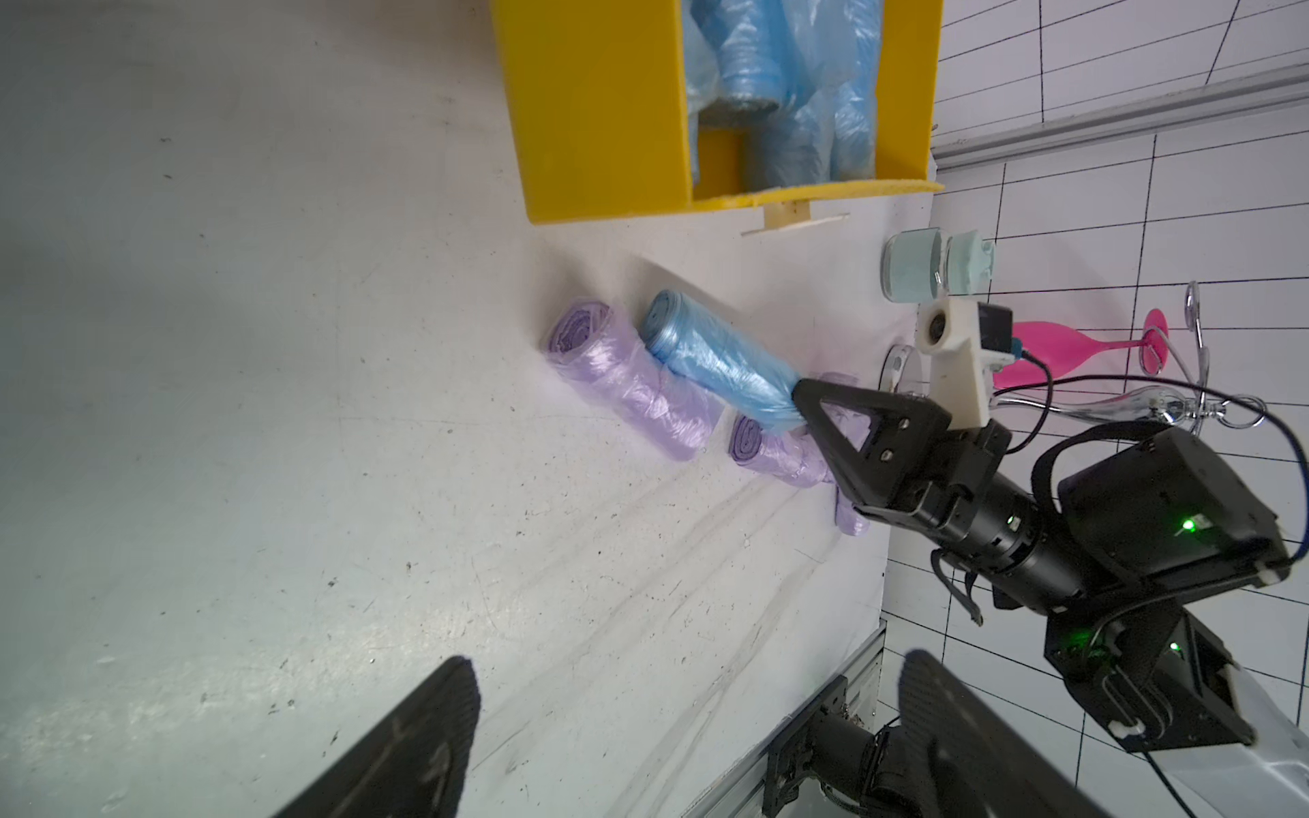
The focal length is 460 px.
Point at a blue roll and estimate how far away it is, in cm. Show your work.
Pixel: (693, 342)
Opposite edges: (708, 389), (744, 337)
Size in the image = √((744 − 708)² + (389 − 337)²) = 63 px
Physical size ≈ 3.5 cm
Depth = focal length × physical size ÷ size in the image = 460 × 3.5 ÷ 63 = 25.6 cm
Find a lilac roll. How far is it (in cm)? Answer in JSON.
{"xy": [597, 353], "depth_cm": 20.1}
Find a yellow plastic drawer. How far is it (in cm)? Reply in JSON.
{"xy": [588, 55], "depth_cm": 9.4}
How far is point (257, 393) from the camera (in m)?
0.138
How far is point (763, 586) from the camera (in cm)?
41.1
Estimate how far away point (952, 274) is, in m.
0.517
